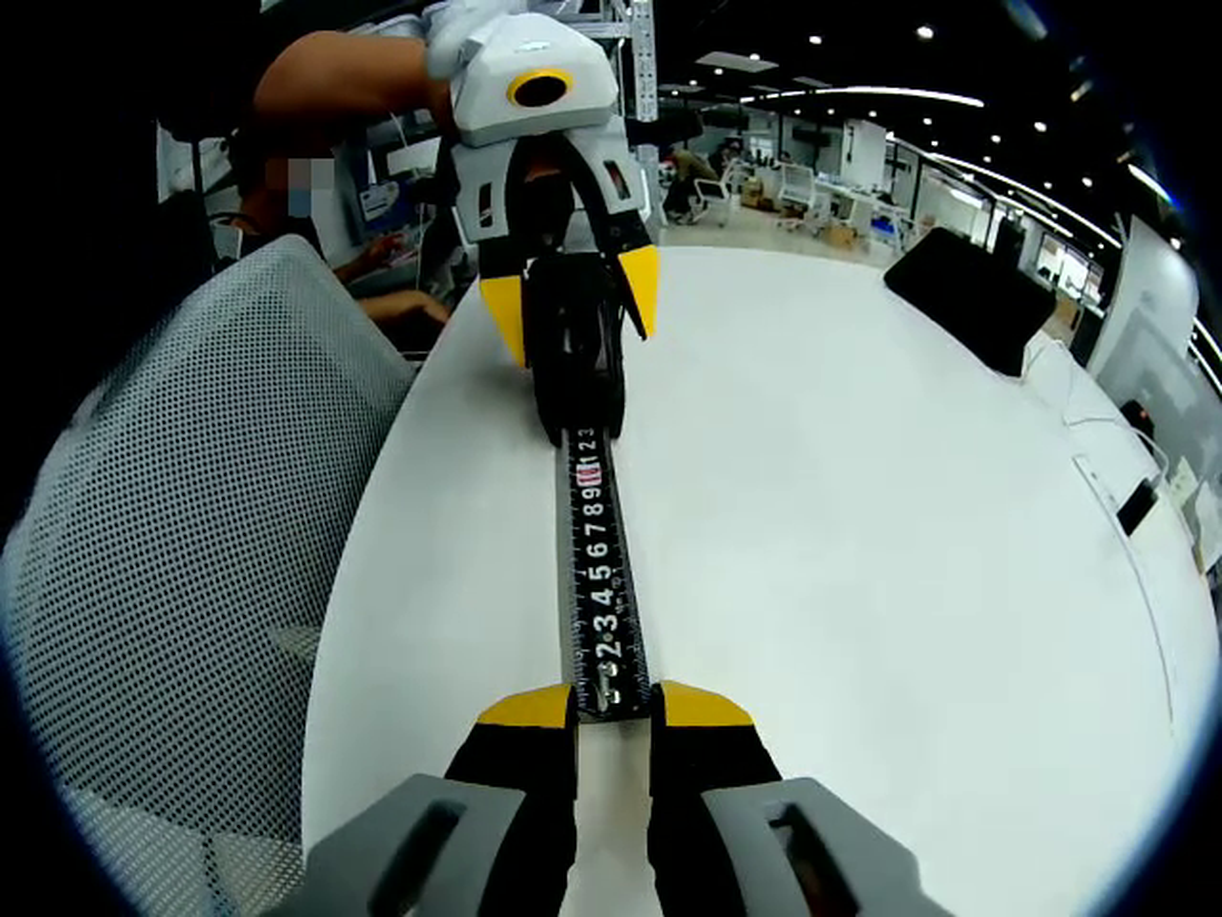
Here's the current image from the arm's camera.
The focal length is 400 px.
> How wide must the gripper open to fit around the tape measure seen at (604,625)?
22 mm
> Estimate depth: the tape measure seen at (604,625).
131 mm
